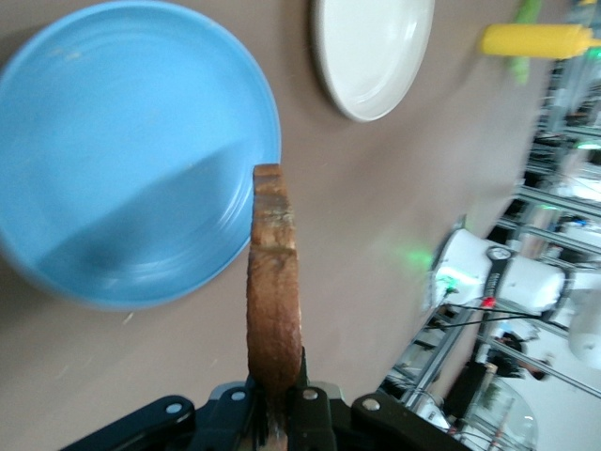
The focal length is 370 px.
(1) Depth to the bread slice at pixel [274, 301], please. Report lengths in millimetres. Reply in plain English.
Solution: The distance from the camera to the bread slice at pixel [274, 301] is 120 millimeters.
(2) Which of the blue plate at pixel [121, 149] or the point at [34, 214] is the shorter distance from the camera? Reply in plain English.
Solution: Between the point at [34, 214] and the blue plate at pixel [121, 149], the nearer to the camera turns out to be the point at [34, 214].
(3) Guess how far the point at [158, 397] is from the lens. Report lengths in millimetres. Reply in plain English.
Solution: Along the camera's viewing axis, the point at [158, 397] is 345 millimeters out.
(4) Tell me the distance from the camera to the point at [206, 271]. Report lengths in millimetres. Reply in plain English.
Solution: Along the camera's viewing axis, the point at [206, 271] is 312 millimeters out.
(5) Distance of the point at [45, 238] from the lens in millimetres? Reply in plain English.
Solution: Seen from the camera, the point at [45, 238] lies at a depth of 214 millimeters.
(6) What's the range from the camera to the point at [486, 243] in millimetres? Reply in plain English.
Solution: The camera is separated from the point at [486, 243] by 866 millimeters.
